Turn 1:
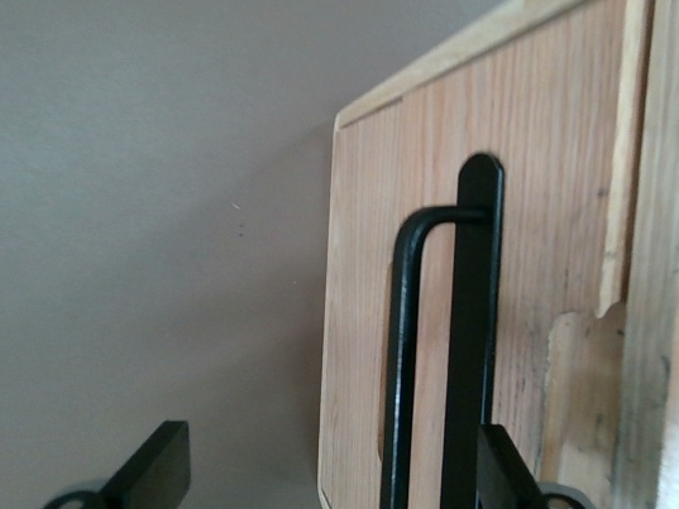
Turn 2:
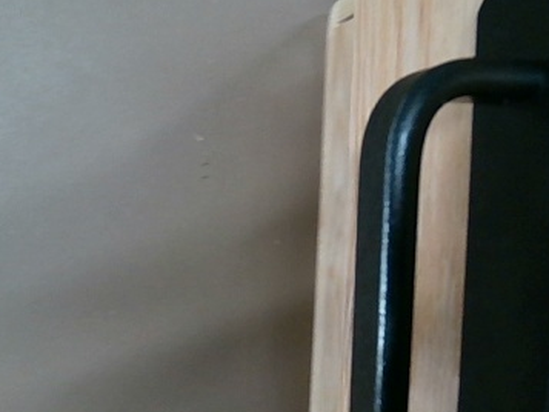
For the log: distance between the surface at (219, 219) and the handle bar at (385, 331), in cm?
About 25.4 cm
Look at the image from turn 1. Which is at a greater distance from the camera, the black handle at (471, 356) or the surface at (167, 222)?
The surface at (167, 222)
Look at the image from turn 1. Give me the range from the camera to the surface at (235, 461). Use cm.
About 42.0 cm
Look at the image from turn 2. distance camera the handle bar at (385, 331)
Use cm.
About 10.7 cm
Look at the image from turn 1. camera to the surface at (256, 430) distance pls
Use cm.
About 42.2 cm
